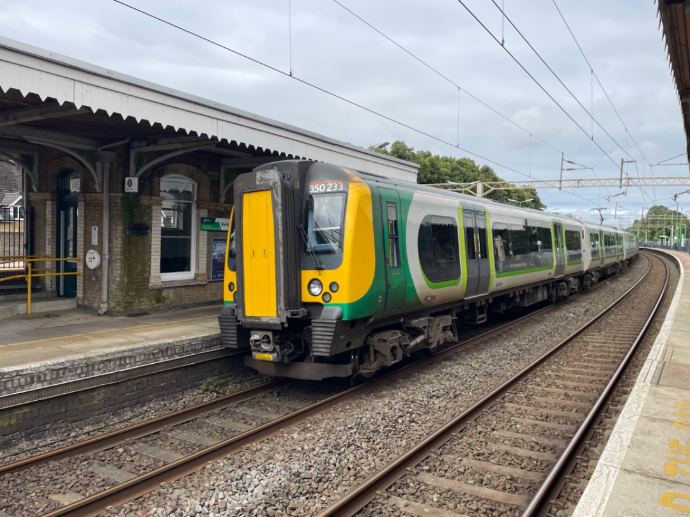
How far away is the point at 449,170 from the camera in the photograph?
165 ft

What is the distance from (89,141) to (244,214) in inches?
191

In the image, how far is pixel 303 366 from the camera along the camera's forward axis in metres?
7.16

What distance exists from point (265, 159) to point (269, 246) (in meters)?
5.89

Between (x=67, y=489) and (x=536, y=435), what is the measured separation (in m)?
4.89

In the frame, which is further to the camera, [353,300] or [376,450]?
[353,300]

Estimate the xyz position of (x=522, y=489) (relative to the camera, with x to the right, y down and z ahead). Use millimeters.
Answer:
(1596, 2085, 4781)

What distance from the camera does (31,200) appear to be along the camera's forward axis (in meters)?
11.9

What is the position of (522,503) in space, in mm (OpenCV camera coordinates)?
(1499, 2076, 4488)

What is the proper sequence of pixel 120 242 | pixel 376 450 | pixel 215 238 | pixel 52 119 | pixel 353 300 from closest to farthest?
pixel 376 450 < pixel 353 300 < pixel 52 119 < pixel 120 242 < pixel 215 238

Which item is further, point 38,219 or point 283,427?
point 38,219

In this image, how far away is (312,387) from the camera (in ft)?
26.8

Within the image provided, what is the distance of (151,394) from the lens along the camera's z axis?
289 inches

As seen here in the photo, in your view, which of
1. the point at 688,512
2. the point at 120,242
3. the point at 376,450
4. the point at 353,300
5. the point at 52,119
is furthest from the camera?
the point at 120,242

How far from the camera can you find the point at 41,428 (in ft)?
19.8

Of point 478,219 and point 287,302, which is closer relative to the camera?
point 287,302

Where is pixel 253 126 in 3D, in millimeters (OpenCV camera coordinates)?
(-1707, -2473, 9953)

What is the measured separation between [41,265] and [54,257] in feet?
1.12

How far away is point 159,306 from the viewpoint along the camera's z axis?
11.4 metres

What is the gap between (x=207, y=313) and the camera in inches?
441

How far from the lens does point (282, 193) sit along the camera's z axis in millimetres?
7008

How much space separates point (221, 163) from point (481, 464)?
32.1ft

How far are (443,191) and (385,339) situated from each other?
11.9 ft
